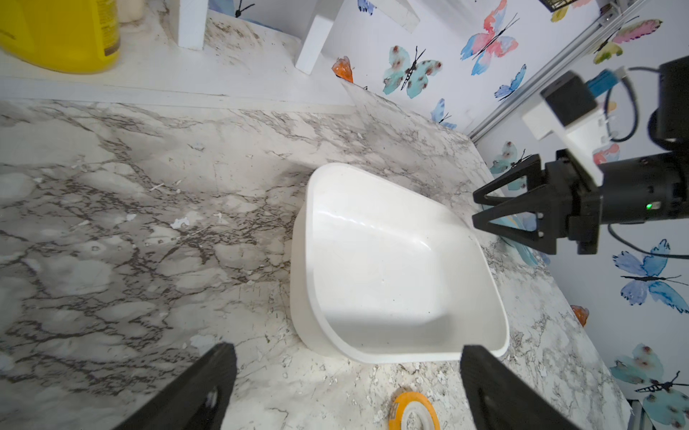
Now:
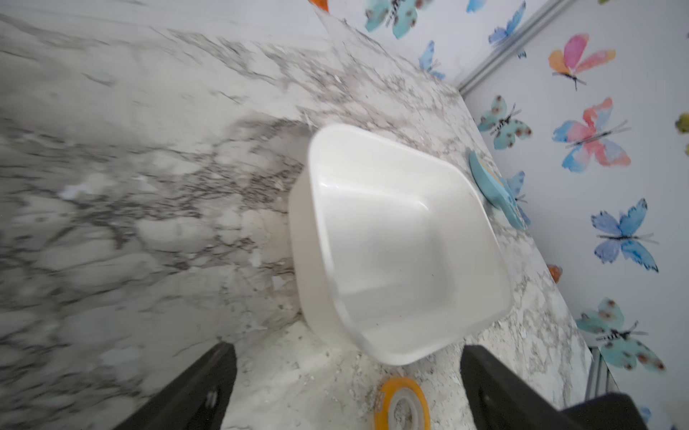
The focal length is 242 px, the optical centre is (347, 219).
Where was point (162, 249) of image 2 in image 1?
[230, 266]
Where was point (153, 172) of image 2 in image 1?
[226, 210]
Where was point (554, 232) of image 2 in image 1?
[576, 272]
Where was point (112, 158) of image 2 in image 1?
[202, 200]
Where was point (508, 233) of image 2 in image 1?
[524, 271]
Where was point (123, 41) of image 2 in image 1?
[211, 120]
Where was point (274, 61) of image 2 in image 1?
[310, 125]
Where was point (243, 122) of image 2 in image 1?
[287, 173]
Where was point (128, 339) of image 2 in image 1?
[207, 329]
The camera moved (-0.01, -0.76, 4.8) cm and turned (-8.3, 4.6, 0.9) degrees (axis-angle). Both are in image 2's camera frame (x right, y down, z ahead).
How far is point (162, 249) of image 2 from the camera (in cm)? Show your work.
Match in image 1: (230, 266)
Lens distortion: small
Without the rotation = (230, 266) rotated by (8.3, -4.6, -0.9) degrees = (208, 234)
Disparity in x = 208 − 162 = 46 px
Pixels from centre = 208 − 347 = -139 px
Depth = (focal length × move right − pixels from centre × move ahead) / disparity = (242 × (-0.01) − (-139) × 4.8) / 46 = (-2.42 − (-667.2)) / 46 = 664.78 / 46 = 14.5 cm
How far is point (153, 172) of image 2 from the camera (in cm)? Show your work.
Match in image 1: (226, 210)
Lens distortion: small
Without the rotation = (226, 210) rotated by (8.3, -4.6, -0.9) degrees = (198, 175)
Disparity in x = 198 − 153 = 45 px
Pixels from centre = 198 − 347 = -149 px
Depth = (focal length × move right − pixels from centre × move ahead) / disparity = (242 × (-0.01) − (-149) × 4.8) / 45 = (-2.42 − (-715.2)) / 45 = 712.78 / 45 = 15.8 cm
